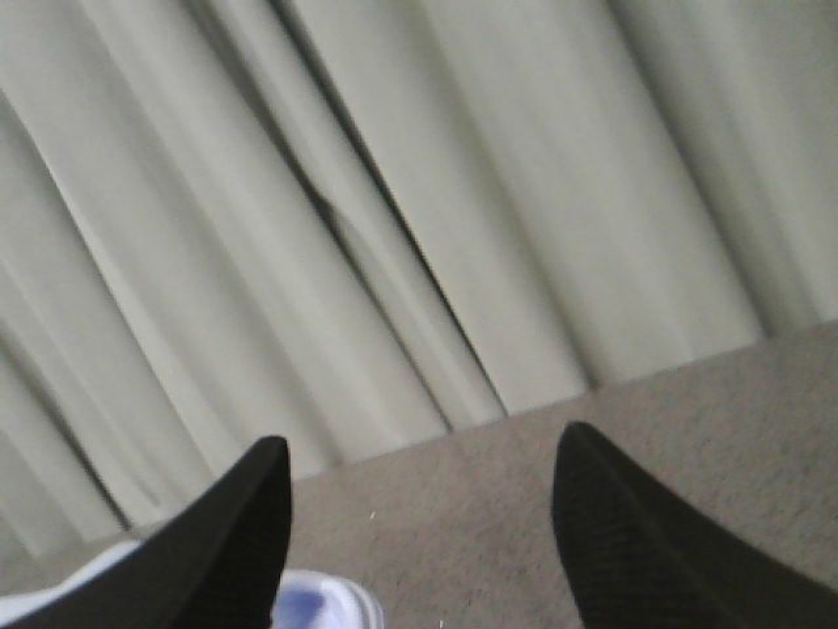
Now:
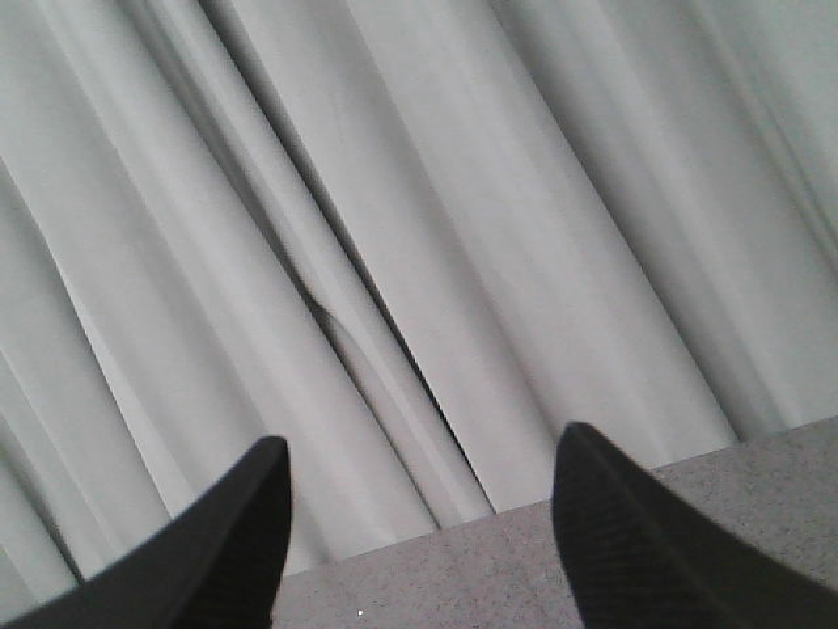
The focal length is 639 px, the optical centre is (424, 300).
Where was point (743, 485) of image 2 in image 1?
[771, 382]
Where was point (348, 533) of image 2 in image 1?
[361, 435]
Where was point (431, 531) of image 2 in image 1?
[442, 432]
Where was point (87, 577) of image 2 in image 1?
[106, 479]
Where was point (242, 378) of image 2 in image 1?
[246, 282]
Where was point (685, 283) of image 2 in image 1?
[719, 168]
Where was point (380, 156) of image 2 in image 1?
[380, 31]
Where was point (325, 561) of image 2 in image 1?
[337, 463]
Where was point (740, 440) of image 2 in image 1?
[768, 334]
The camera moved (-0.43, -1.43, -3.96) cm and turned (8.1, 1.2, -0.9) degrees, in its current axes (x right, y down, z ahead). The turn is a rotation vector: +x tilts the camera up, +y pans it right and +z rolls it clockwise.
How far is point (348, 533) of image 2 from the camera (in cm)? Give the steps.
In image 1: (361, 435)
Lens distortion: small
Corrected for the turn = (361, 435) rotated by (-8.1, -1.2, 0.9) degrees = (342, 532)
Parallax in x = 342 - 348 = -6 px, too small to triangulate
Depth: about 80.7 cm
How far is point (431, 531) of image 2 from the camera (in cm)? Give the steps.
In image 1: (442, 432)
Lens distortion: small
Corrected for the turn = (442, 432) rotated by (-8.1, -1.2, 0.9) degrees = (426, 530)
Parallax in x = 426 - 431 = -5 px, too small to triangulate
Depth: about 74.9 cm
